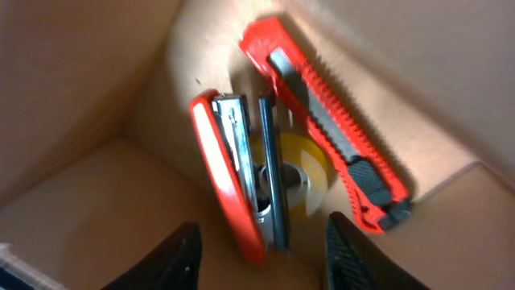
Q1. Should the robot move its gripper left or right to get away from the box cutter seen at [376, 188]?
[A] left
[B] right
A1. A

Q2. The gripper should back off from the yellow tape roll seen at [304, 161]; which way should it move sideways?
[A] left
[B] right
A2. A

